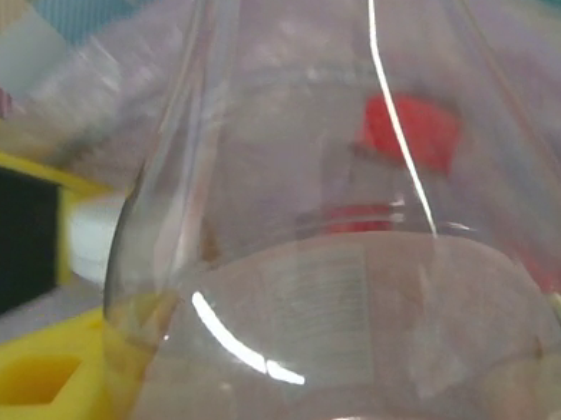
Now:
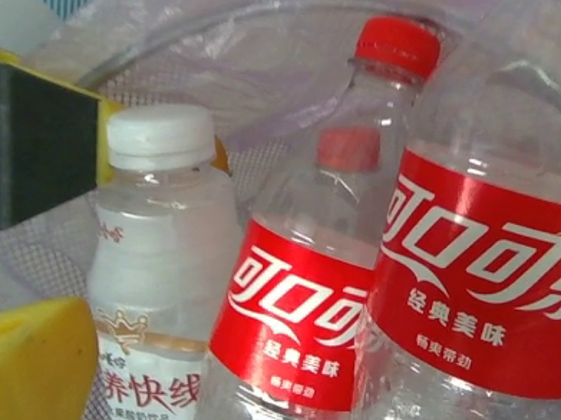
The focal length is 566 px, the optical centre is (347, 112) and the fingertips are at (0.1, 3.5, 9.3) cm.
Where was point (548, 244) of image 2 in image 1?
out of view
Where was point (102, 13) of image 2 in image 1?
[72, 79]
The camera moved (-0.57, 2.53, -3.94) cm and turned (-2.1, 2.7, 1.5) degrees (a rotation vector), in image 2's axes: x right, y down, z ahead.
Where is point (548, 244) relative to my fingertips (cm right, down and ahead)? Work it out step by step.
Match in image 1: out of view, so can't triangulate
Estimated depth ≈ 12.7 cm
Right of the camera = (x - centre x) · depth / focal length = (548 - 347) · 12.7 / 566 = 4.5 cm
Down from the camera = (y - centre y) · depth / focal length = (244 - 112) · 12.7 / 566 = 3.0 cm
From the fingertips = (right, down, depth) - fingertips = (4.5, 3.0, 12.7) - (0.1, 3.5, 9.3) = (4.4, -0.5, 3.4) cm
Would the fingertips close on that exact spot? no
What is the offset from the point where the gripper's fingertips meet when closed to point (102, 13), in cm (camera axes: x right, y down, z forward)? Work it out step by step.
Match in image 1: (72, 79)
Lens distortion: small
Corrected for the turn = (72, 79) rotated by (2.1, -2.7, -1.5) degrees = (36, 65)
Disparity in x = 36 - 102 = -66 px
Pixels from centre = 36 - 347 = -311 px
Depth = (focal length · move right - pixels from centre · move ahead) / disparity = (566 · (-0.57) - (-311) · (-3.94)) / (-66) = (-322.62 - 1225.34) / (-66) = -1547.96 / (-66) = 23.5 cm
Right of the camera = (x - centre x) · depth / focal length = (102 - 347) · 23.5 / 566 = -10.2 cm
Down from the camera = (y - centre y) · depth / focal length = (13 - 112) · 23.5 / 566 = -4.1 cm
From the fingertips = (right, down, depth) - fingertips = (-10.2, -4.1, 23.5) - (0.1, 3.5, 9.3) = (-10.3, -7.6, 14.2) cm
Would the fingertips close on that exact spot? no
